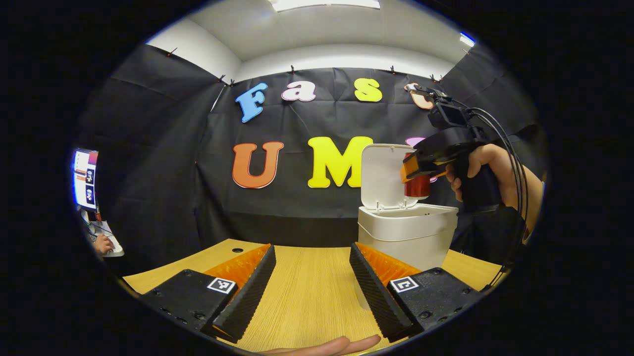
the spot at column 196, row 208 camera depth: 69.3 centimeters
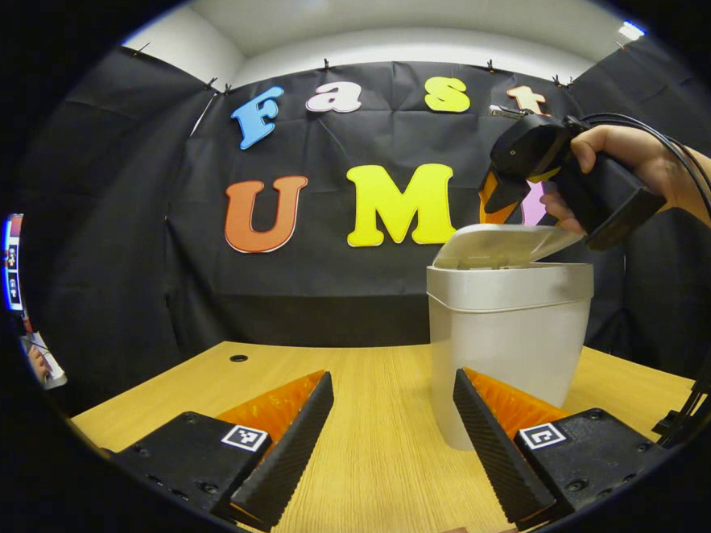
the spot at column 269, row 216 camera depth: 77.7 centimeters
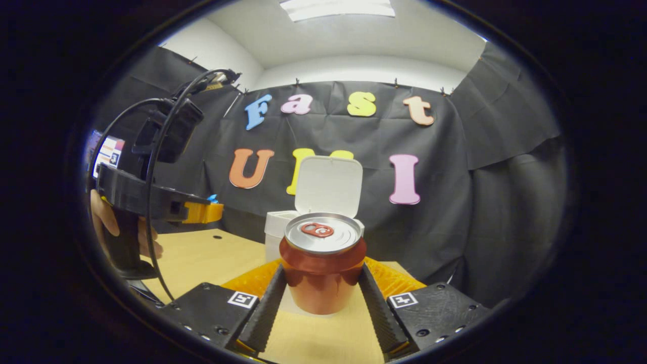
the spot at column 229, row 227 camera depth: 90.7 centimeters
